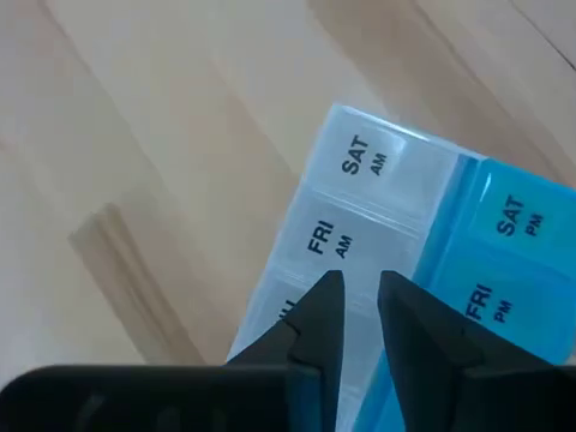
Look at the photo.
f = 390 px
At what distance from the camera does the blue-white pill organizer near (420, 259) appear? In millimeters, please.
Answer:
Roughly 101 mm.
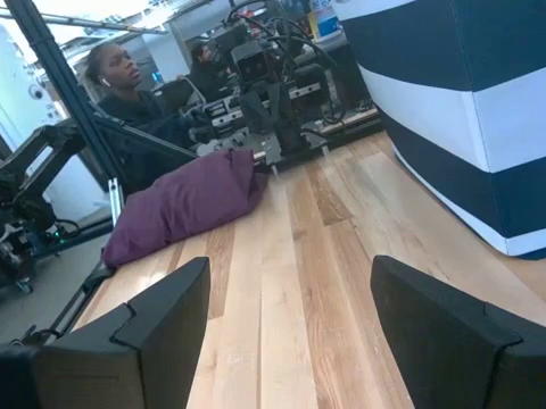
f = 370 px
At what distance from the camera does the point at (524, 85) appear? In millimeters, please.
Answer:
Roughly 246 mm.
